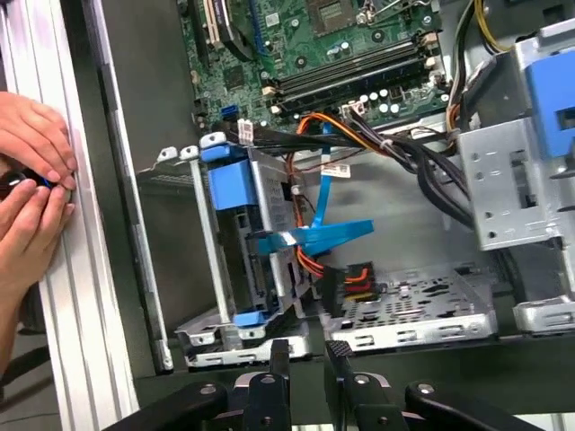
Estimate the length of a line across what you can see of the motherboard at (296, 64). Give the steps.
Real size: about 25.5 cm
Edges: (190, 66), (441, 63)
Size in pixels = sqrt((441 - 190)^2 + (66 - 63)^2) = 251 px
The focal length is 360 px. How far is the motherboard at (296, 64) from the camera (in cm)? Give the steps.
Depth = focal length * real size / size in pixels = 360 * 25.5 / 251 = 36.6 cm
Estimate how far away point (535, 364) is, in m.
0.167
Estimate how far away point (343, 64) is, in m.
0.335
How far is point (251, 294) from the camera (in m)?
0.229
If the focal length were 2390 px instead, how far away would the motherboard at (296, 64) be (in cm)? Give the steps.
Depth = focal length * real size / size in pixels = 2390 * 25.5 / 251 = 242.8 cm
